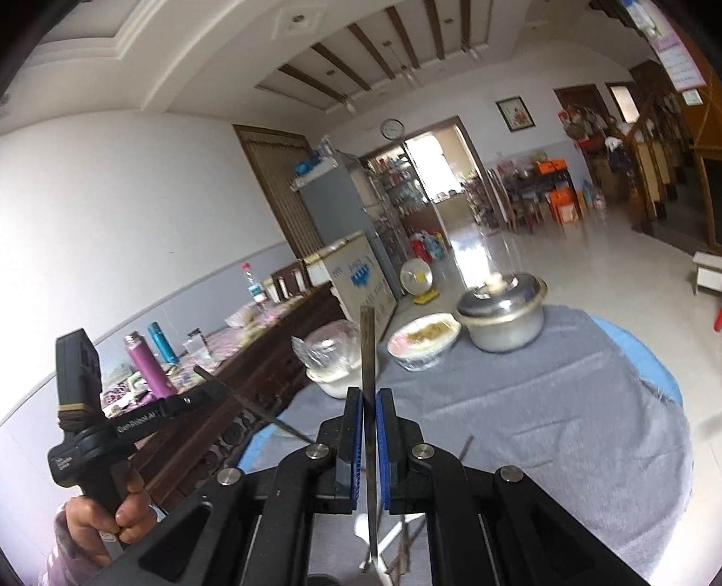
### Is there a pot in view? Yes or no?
yes

